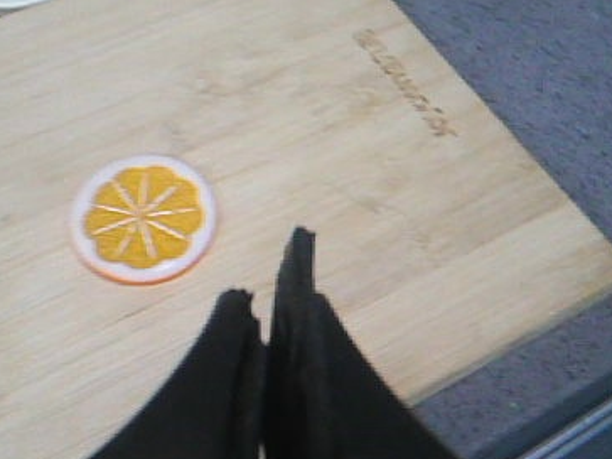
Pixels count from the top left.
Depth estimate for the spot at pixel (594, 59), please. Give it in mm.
394mm
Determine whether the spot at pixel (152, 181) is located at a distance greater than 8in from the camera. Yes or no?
Yes
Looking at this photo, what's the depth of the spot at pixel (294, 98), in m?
0.366m
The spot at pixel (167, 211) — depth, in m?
0.326m
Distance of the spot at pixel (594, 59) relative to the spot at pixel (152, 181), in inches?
8.5in
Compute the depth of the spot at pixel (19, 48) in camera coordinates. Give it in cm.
37.2cm
